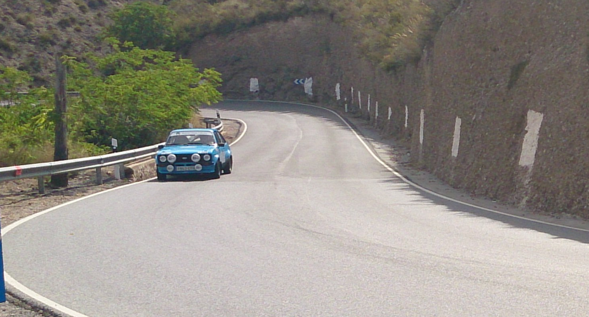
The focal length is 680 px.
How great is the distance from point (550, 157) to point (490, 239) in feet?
16.9

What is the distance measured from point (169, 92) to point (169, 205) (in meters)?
20.8

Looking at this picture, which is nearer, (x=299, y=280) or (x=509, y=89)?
(x=299, y=280)

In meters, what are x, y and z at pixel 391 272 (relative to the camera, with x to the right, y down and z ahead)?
(1.13, 1.32, 7.92)

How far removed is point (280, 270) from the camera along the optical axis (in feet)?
26.6

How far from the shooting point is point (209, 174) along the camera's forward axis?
2209 cm

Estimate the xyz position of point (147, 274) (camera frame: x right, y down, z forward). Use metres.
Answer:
(-1.72, 1.35, 7.99)

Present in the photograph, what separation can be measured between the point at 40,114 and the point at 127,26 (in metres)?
52.6

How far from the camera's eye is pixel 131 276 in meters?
7.87

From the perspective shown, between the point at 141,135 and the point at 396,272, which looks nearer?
the point at 396,272

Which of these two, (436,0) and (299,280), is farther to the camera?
(436,0)

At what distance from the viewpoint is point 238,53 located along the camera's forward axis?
78188 mm

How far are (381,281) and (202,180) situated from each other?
48.9ft

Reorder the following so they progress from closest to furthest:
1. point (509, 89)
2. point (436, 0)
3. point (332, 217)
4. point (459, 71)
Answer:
point (332, 217), point (509, 89), point (459, 71), point (436, 0)

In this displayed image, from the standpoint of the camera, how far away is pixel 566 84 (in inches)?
601

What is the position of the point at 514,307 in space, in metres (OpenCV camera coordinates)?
(2.06, 1.39, 6.40)

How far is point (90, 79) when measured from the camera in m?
33.1

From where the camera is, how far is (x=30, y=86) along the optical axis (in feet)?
193

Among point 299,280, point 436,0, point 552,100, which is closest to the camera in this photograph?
point 299,280

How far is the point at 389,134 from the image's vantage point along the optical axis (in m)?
43.0

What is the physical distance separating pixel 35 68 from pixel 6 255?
64192 millimetres

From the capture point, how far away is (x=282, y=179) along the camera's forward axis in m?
21.8

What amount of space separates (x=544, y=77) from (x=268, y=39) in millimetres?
62654
